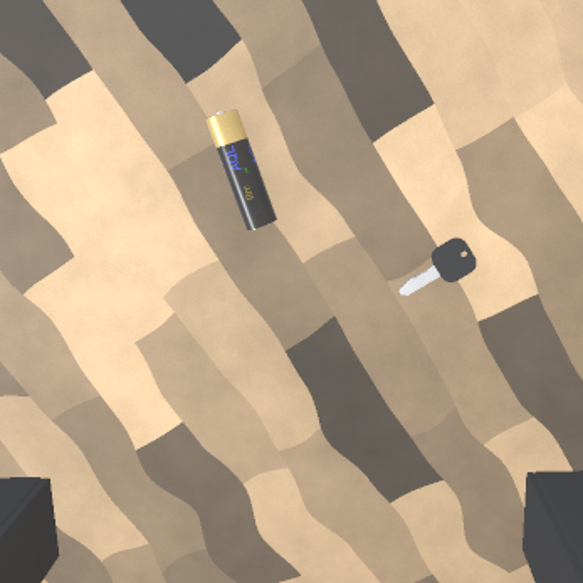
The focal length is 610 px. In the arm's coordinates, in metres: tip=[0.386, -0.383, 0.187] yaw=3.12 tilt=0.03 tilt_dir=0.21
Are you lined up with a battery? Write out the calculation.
Battery: at (241, 168)
Where the gripper would land: (349, 215)
Error right in the picture ≈ -0.058 m
Error up in the picture ≈ 0.029 m
Picture right, in the arm's axes = (cos(yaw), sin(yaw)) = (cos(3.12), sin(3.12)) = (-1.000, 0.022)
Picture up, in the arm's axes = (-sin(yaw), cos(yaw)) = (-0.022, -1.000)
Move = error right × picture right + error up × picture up = -0.058 × (-1.000, 0.022) + 0.029 × (-0.022, -1.000) = (0.057, -0.030) m
Goal = tip + move = (0.386, -0.383) + (0.057, -0.030) = (0.443, -0.413) m
Length of the move = √(0.057² + (-0.030)²) = 0.064 m
Lined up (within 0.02 m)? 0.064 ≥ 0.02, so no
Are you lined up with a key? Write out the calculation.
Key: at (444, 266)
Where the gripper would land: (349, 215)
Error right in the picture ≈ 0.056 m
Error up in the picture ≈ -0.030 m
Picture right, in the arm's axes = (cos(yaw), sin(yaw)) = (cos(3.12), sin(3.12)) = (-1.000, 0.022)
Picture up, in the arm's axes = (-sin(yaw), cos(yaw)) = (-0.022, -1.000)
Move = error right × picture right + error up × picture up = 0.056 × (-1.000, 0.022) + (-0.030) × (-0.022, -1.000) = (-0.055, 0.031) m
Goal = tip + move = (0.386, -0.383) + (-0.055, 0.031) = (0.331, -0.352) m
Length of the move = √((-0.055)² + 0.031²) = 0.063 m
Lined up (within 0.02 m)? 0.063 ≥ 0.02, so no
